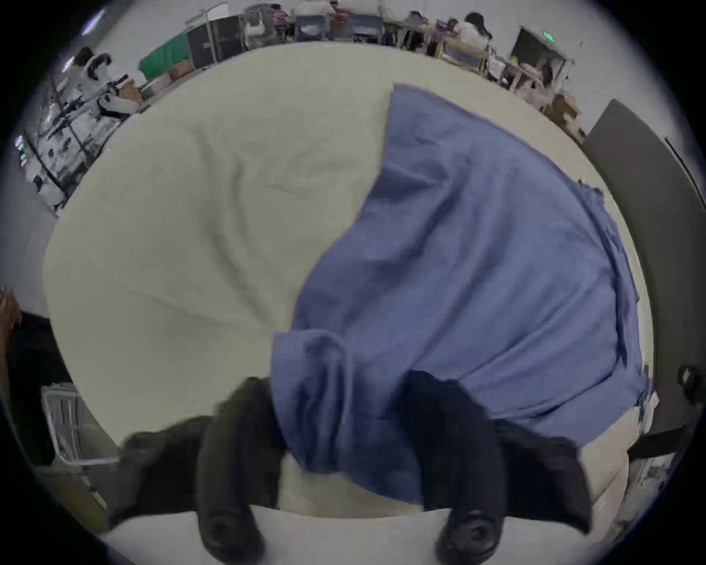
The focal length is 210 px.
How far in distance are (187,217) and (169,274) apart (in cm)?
5.4

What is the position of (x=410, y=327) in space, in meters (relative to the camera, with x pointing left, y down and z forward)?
(-0.044, 0.034, 0.155)

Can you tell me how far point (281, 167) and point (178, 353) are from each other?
0.592ft

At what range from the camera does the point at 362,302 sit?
0.521ft

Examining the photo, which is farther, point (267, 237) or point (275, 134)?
point (275, 134)

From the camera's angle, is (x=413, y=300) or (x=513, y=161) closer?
(x=413, y=300)

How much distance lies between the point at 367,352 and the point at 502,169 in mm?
271

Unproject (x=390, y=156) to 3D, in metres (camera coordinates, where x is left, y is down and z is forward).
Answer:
(-0.036, -0.121, 0.174)

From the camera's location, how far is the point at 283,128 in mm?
185

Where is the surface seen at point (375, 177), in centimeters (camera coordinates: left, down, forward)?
(-1.9, -9.3, 16.8)

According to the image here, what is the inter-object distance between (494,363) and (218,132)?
421 mm

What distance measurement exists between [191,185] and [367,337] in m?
0.227

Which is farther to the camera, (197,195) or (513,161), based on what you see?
(513,161)

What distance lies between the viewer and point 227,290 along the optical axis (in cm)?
14.0

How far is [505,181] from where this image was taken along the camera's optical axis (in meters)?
0.198

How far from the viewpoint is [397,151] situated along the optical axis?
17.7cm

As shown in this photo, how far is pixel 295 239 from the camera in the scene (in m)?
0.150

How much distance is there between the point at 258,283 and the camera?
142mm

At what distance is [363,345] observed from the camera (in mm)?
147

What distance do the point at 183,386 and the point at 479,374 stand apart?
26.3cm

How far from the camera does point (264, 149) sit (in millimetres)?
171
